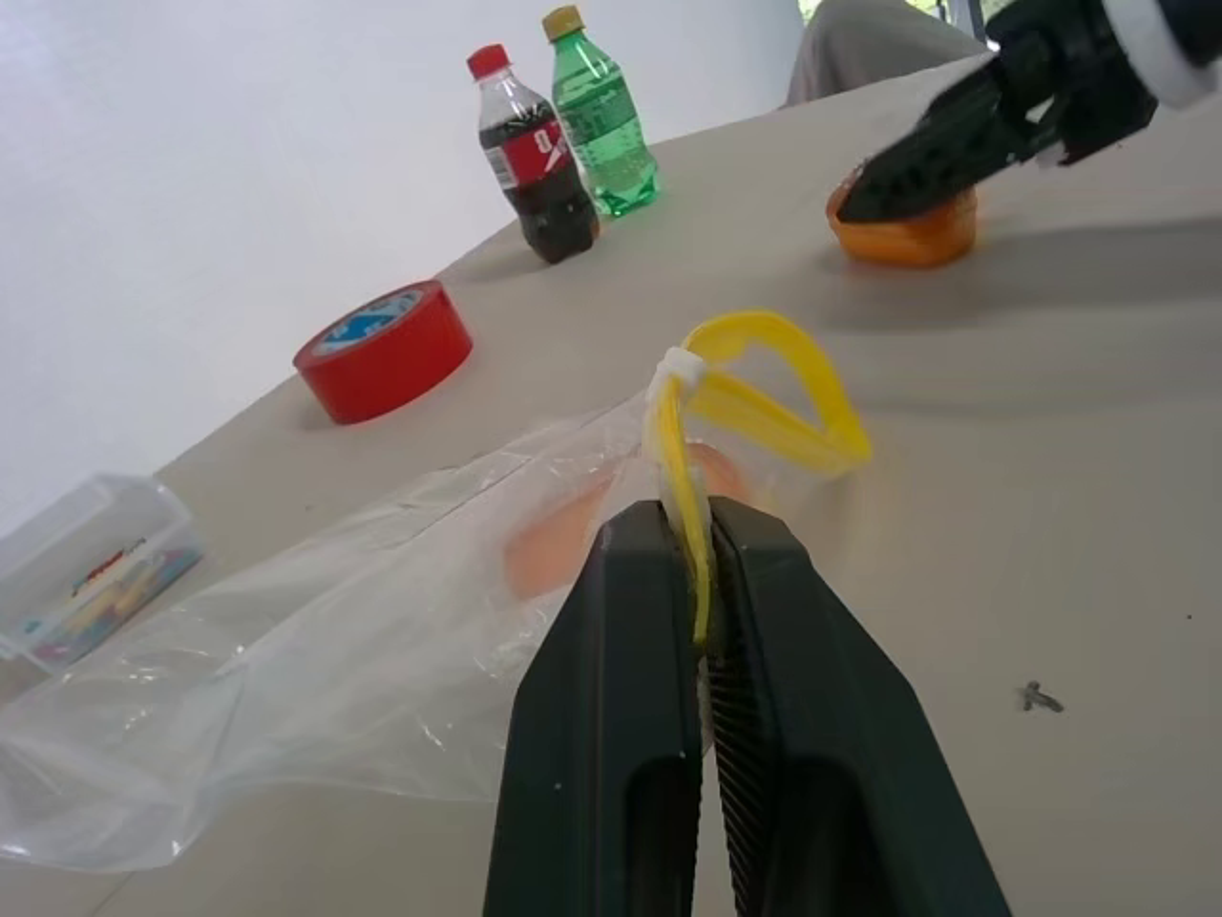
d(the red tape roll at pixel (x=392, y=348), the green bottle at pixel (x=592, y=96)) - 263 mm.
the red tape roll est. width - 106 mm.
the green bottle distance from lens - 571 mm.
